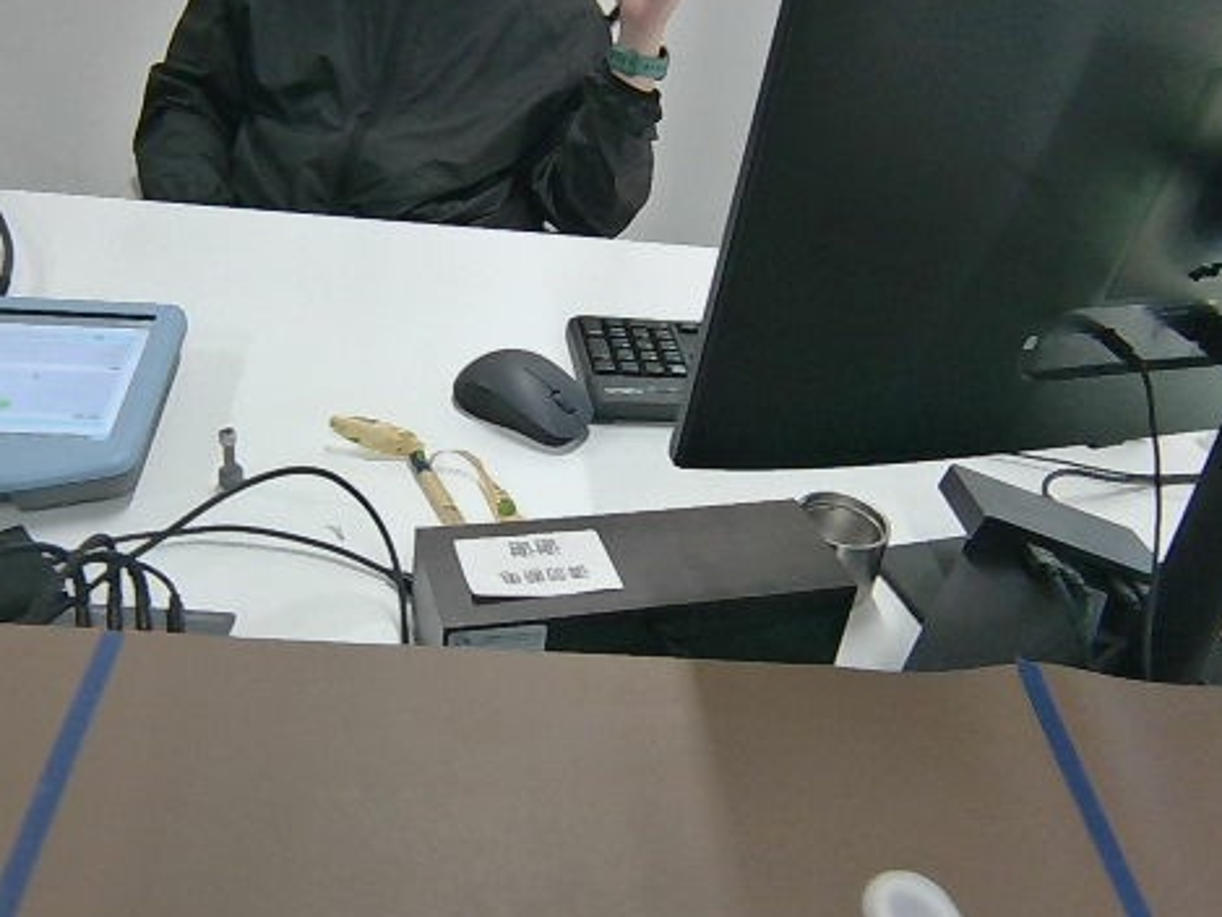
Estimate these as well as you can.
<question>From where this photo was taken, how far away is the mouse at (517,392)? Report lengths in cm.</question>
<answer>85.4 cm</answer>
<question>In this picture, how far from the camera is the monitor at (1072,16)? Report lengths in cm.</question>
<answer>50.0 cm</answer>
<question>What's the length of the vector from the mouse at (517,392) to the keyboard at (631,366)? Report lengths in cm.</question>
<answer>11.2 cm</answer>
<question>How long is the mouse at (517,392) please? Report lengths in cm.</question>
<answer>9.8 cm</answer>
